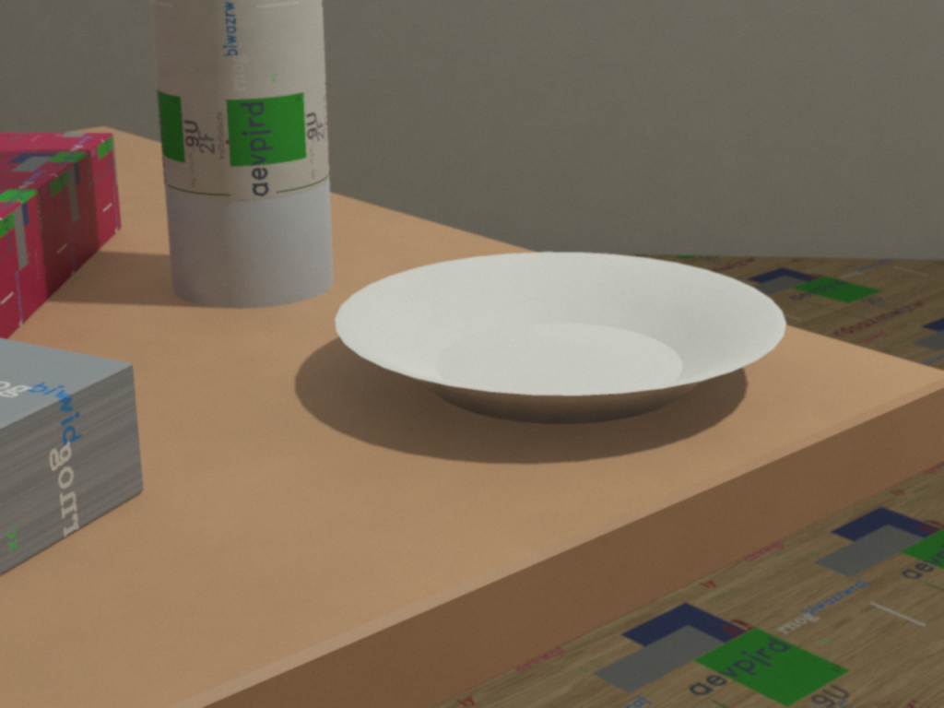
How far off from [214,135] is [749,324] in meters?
0.195

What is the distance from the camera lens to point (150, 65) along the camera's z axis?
3302 millimetres

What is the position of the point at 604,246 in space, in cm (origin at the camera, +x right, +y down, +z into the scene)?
(26.9, -21.8, 333.6)

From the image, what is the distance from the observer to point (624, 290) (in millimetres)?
562

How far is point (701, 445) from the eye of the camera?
46.6 cm

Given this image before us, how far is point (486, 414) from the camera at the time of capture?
0.488 meters

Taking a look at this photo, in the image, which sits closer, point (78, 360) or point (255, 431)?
point (78, 360)

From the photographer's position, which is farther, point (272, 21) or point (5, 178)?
point (5, 178)

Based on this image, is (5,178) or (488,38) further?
(488,38)

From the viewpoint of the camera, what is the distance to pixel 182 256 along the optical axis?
1.945 feet

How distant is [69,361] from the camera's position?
42.8cm

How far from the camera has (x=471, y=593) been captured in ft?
1.280

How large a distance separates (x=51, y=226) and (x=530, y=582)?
280mm

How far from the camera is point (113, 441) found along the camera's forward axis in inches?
16.74

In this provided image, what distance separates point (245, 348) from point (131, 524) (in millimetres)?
134

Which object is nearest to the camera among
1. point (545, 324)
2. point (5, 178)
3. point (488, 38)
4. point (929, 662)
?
point (545, 324)

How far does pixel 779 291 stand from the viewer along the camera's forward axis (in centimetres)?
309.1

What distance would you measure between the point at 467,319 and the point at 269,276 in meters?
0.081

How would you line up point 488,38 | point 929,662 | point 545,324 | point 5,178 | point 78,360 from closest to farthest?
point 78,360 → point 545,324 → point 5,178 → point 929,662 → point 488,38

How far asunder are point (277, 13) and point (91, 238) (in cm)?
14.3

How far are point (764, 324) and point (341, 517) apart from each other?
159 millimetres

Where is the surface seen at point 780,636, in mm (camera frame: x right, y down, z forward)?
(352, 322, 1874)

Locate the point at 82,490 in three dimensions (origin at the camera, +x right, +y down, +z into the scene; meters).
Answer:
(-0.099, 0.035, 0.417)
